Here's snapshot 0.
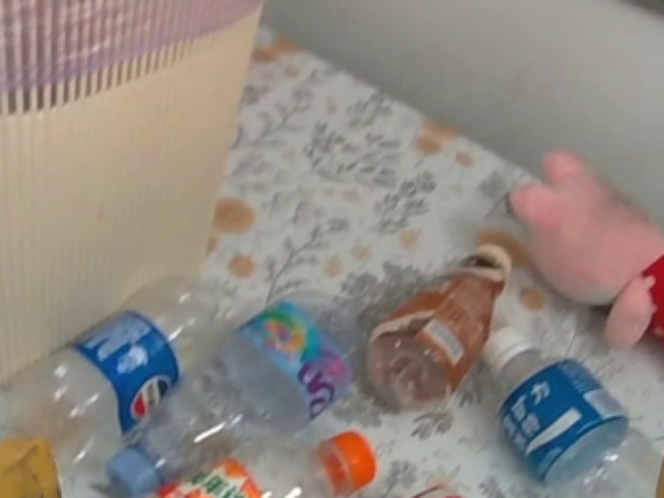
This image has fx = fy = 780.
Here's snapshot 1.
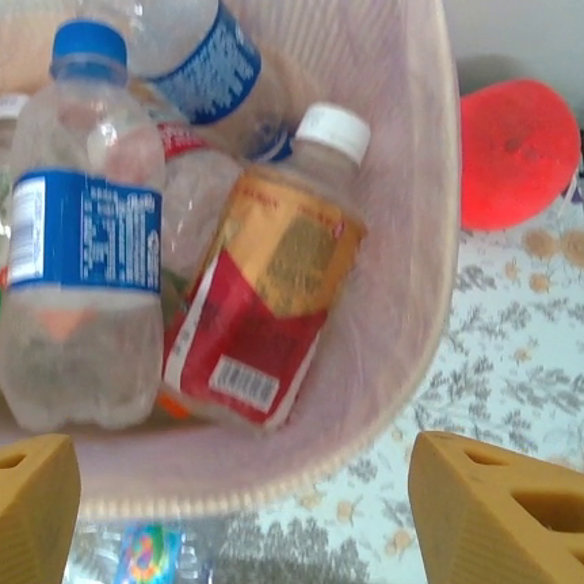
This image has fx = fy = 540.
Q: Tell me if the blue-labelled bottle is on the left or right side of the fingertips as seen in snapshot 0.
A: right
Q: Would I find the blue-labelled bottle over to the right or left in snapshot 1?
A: left
